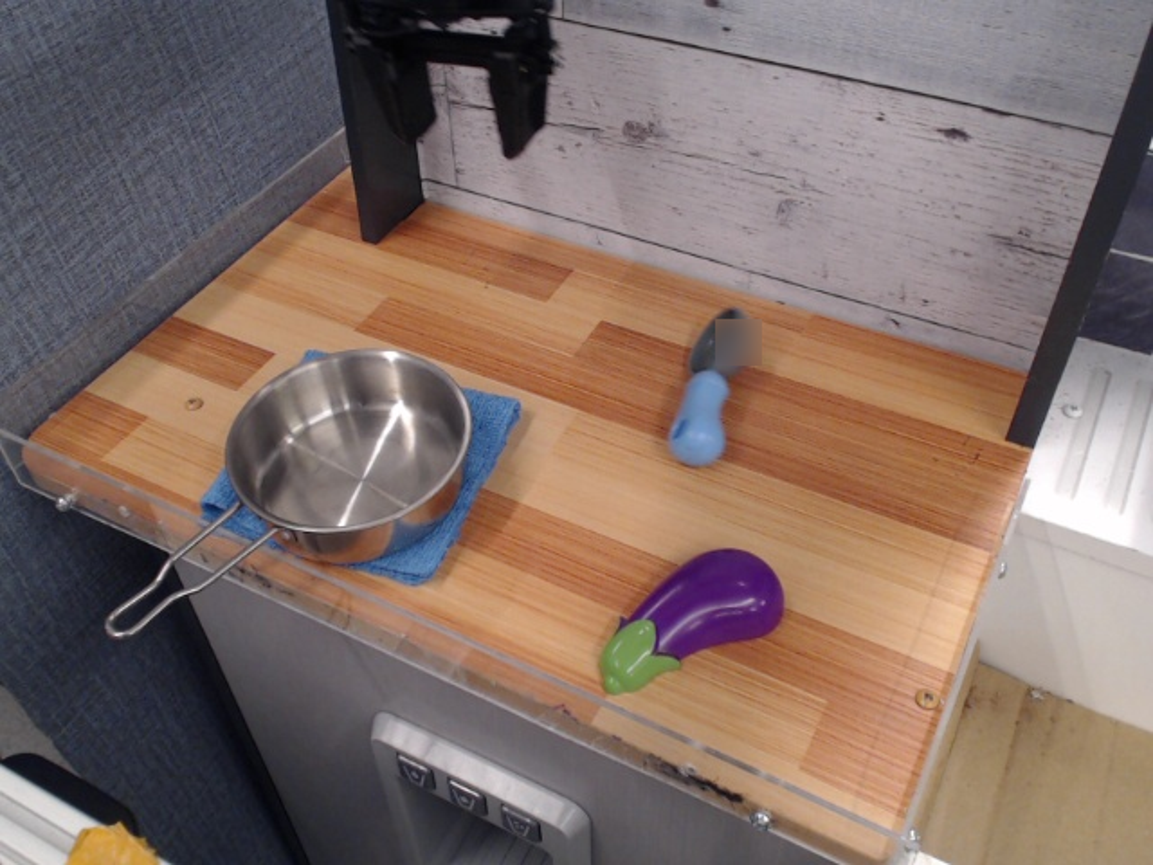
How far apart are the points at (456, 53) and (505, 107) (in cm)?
3.1
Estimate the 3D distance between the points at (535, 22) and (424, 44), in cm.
5.6
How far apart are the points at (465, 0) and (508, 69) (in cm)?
3.3
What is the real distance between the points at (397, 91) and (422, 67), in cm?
2.2
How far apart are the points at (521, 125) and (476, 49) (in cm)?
3.5
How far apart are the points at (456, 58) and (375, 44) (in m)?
0.036
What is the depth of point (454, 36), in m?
0.459
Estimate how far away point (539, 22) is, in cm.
43.2
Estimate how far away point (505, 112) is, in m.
0.458
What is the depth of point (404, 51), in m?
0.469
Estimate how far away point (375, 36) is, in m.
0.464
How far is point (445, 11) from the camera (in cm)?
43.6
